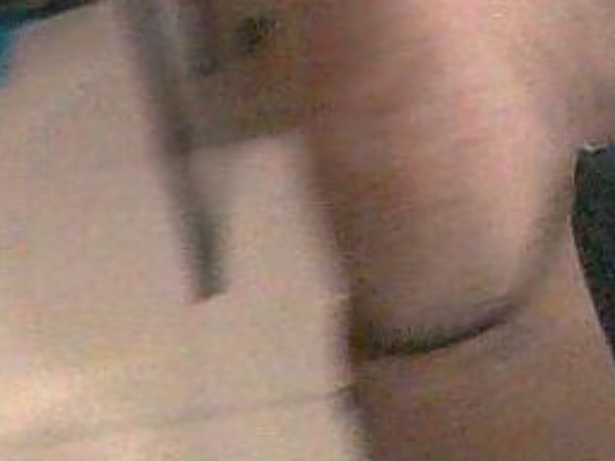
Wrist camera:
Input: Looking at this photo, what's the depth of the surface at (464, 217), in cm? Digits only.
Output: 61
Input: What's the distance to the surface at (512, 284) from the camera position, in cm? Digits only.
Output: 65
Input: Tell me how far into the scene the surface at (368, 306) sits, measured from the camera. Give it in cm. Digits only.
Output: 69
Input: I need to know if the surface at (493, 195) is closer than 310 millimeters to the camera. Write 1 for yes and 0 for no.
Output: 0
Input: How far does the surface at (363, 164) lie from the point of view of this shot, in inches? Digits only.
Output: 24
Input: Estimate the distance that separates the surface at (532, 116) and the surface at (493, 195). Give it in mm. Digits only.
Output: 56
